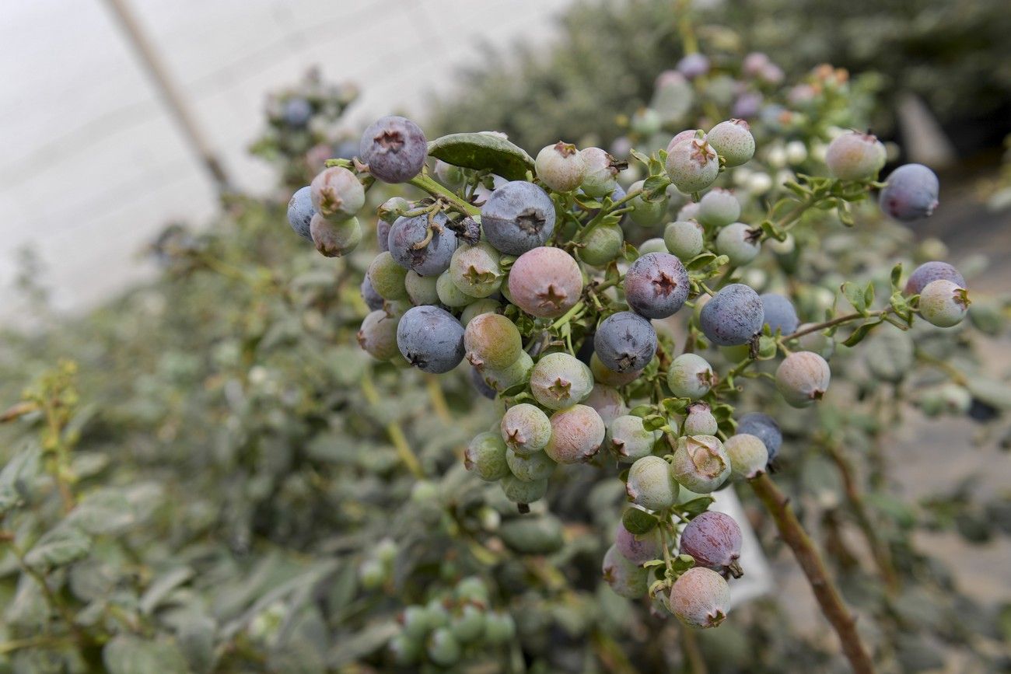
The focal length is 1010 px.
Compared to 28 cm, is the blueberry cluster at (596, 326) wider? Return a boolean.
False
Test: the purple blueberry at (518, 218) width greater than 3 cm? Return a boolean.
False
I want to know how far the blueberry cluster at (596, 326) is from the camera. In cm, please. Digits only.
21.1
